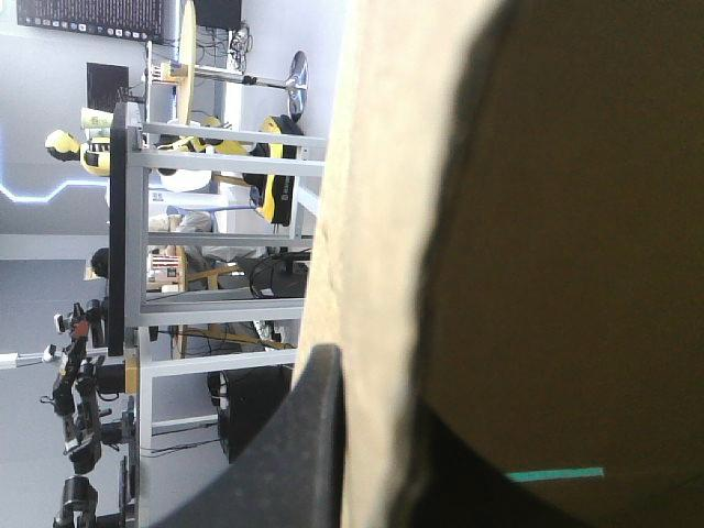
Q: Find the distance between the point at (x=194, y=265) and the camera.
A: 3.49 meters
Q: distance camera the point at (x=94, y=79)
A: 4.39 meters
Q: Camera distance of the point at (x=202, y=508)?
A: 0.06 meters
Q: Work out how far the point at (x=292, y=450) is from the camera's viewpoint.
A: 0.08 meters
Q: If I'm looking through this camera, how far away is the point at (x=95, y=84)?
A: 4.40 meters
Q: Based on this photo, what's the distance between the point at (x=94, y=79) and the point at (x=74, y=117)?
A: 0.36 meters
Q: distance from camera to the point at (x=74, y=117)?
A: 4.50 meters
Q: What's the depth of the point at (x=232, y=220) in this frame?
A: 4.05 meters
